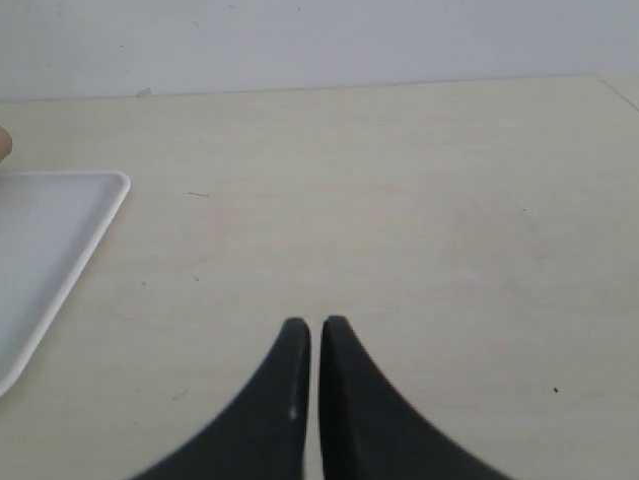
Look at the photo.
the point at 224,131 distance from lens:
578 mm.
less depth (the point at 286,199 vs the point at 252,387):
The point at 252,387.
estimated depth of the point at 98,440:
286 mm.
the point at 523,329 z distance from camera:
332 mm.
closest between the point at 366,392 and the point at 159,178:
The point at 366,392.
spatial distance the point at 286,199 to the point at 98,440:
249 mm.
